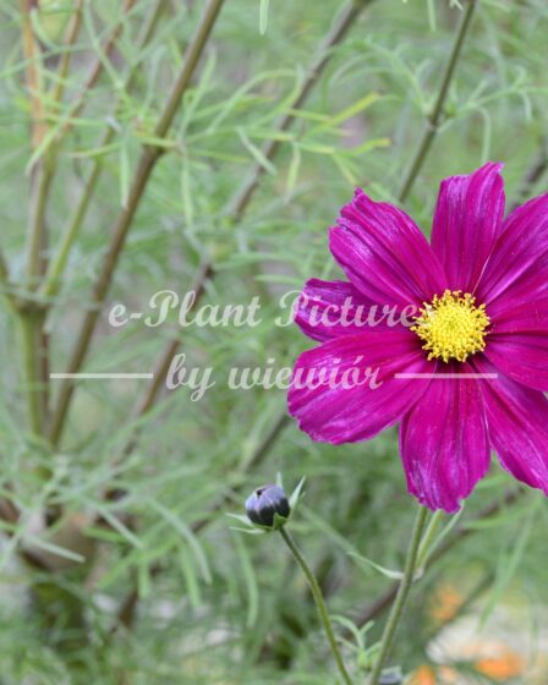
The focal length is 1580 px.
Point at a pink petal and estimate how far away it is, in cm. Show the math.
Pixel: (355, 398)
Edge pixels: (295, 416), (422, 352)
Apparent span = √((422 − 295)² + (416 − 352)²) = 142 px
Actual span ≈ 3.1 cm
Depth = focal length × actual span / apparent span = 1580 × 3.1 / 142 = 34.5 cm
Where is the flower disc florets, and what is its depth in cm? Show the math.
Pixel: (451, 327)
Edge pixels: (421, 339), (486, 313)
Apparent span = √((486 − 421)² + (339 − 313)²) = 70 px
Actual span ≈ 1.6 cm
Depth = focal length × actual span / apparent span = 1580 × 1.6 / 70 = 36.1 cm
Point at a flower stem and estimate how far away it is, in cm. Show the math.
Pixel: (318, 603)
Edge pixels: (284, 527), (351, 684)
Apparent span = √((351 − 284)² + (684 − 527)²) = 171 px
Actual span ≈ 3.9 cm
Depth = focal length × actual span / apparent span = 1580 × 3.9 / 171 = 36.0 cm
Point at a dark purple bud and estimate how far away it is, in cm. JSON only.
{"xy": [267, 505], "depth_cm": 35.6}
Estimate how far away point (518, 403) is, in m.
0.348
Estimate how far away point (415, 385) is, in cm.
35.5
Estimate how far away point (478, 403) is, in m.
0.353
